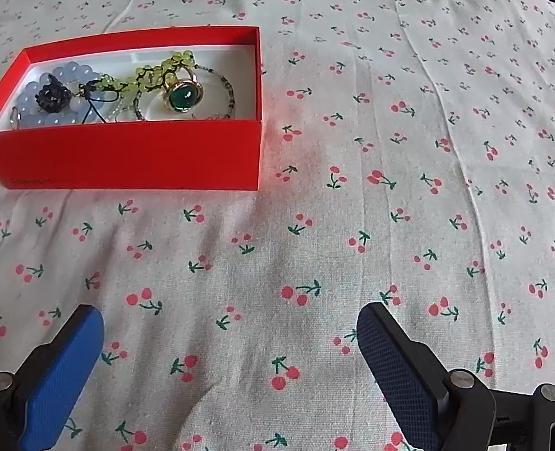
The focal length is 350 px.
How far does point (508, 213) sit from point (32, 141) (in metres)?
0.30

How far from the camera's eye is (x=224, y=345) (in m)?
0.16

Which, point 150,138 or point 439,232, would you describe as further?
point 439,232

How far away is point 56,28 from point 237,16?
0.20m

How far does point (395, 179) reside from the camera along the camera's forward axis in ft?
0.69

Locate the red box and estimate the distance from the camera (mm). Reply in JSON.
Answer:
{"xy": [127, 150], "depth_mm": 170}

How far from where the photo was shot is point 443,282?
0.585 feet

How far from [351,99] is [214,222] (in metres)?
0.14

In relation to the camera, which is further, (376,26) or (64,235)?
(376,26)

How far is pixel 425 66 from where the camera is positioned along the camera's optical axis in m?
0.28

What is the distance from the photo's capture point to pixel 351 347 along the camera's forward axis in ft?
0.52

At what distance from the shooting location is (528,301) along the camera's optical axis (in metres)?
0.17

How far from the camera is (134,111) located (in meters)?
0.18

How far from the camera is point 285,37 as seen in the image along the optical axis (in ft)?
0.88

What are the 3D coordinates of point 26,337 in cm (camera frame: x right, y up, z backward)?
(-13.1, -6.2, -14.5)

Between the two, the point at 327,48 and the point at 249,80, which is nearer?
the point at 249,80

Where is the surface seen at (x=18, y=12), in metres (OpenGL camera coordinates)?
(-0.323, 0.276, -0.298)

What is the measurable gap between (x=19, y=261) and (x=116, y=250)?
0.215 feet
